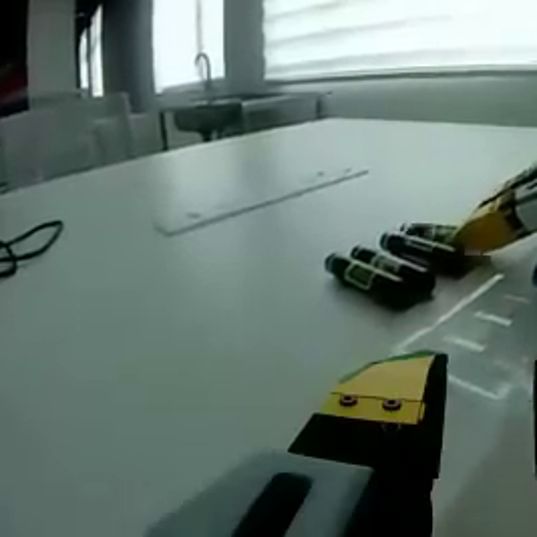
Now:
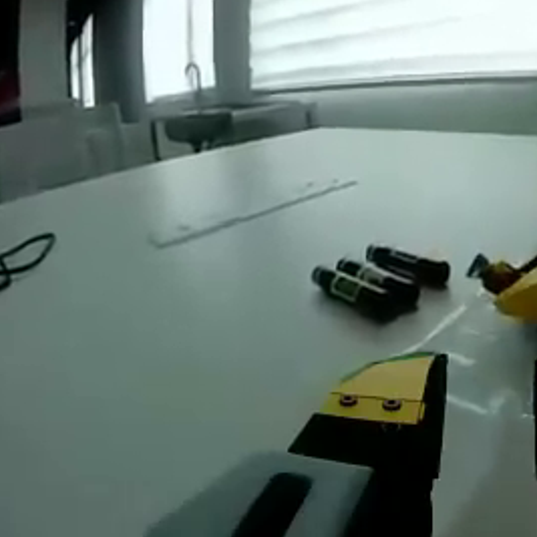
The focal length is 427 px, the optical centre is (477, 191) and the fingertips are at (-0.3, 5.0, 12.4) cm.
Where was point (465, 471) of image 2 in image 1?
[468, 455]
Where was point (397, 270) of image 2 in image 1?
[412, 258]
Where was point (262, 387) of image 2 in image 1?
[272, 375]
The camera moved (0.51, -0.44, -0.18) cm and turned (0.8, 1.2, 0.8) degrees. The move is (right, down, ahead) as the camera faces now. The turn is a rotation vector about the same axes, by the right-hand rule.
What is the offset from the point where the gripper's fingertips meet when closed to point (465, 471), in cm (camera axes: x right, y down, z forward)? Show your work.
Match in image 1: (468, 455)
Lens distortion: too large to triangulate
Depth by eye ≈ 14.8 cm
Right of the camera ≈ -0.5 cm
Down from the camera ≈ 11.5 cm
Offset = (right, down, depth) − fingertips = (-0.5, 11.5, 14.8) − (-0.3, 5.0, 12.4) = (-0.2, 6.5, 2.4) cm
Between the fingers? no
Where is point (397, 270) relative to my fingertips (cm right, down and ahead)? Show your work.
Match in image 1: (412, 258)
Lens distortion: small
Corrected for the turn = (412, 258) rotated by (-0.8, -1.2, -0.8) degrees = (404, 265)
Parallax in x = 404 − 397 = 7 px, too small to triangulate
Depth by eye ≈ 31.1 cm
Right of the camera ≈ -6.0 cm
Down from the camera ≈ 5.9 cm
Offset = (right, down, depth) − fingertips = (-6.0, 5.9, 31.1) − (-0.3, 5.0, 12.4) = (-5.7, 0.9, 18.7) cm
Between the fingers? no
